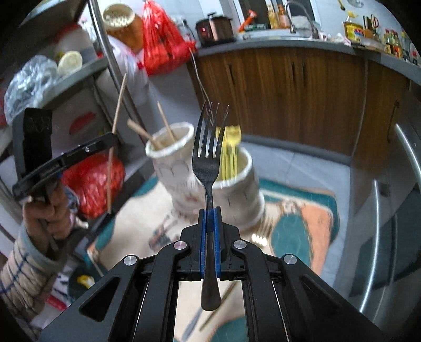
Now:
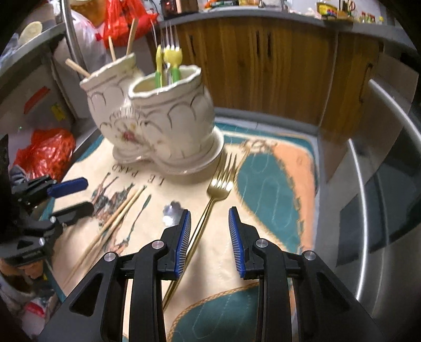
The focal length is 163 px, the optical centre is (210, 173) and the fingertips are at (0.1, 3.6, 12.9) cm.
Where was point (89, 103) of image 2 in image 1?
[157, 171]
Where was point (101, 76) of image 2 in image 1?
[169, 155]
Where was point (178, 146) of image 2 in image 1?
[232, 215]
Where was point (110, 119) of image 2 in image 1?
[177, 186]
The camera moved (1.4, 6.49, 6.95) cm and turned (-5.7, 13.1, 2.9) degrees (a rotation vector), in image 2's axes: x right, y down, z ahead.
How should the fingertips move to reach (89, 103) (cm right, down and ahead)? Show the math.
Same point in image 1: (157, 171)
Lens distortion: too large to triangulate
Depth by eye: about 14.6 cm
Right of the camera: about -15.1 cm
Down from the camera: about -8.7 cm
From the fingertips = (right, down, depth) - fingertips = (-15.1, -8.7, 14.6) - (0.1, 3.6, 12.9) = (-15.2, -12.3, 1.7) cm
Would the fingertips close on that exact spot? no
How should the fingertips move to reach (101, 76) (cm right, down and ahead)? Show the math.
Same point in image 1: (169, 155)
Lens distortion: too large to triangulate
Depth by eye: about 12.1 cm
Right of the camera: about -11.8 cm
Down from the camera: about -10.5 cm
From the fingertips = (right, down, depth) - fingertips = (-11.8, -10.5, 12.1) - (0.1, 3.6, 12.9) = (-11.9, -14.1, -0.8) cm
Would the fingertips close on that exact spot? no
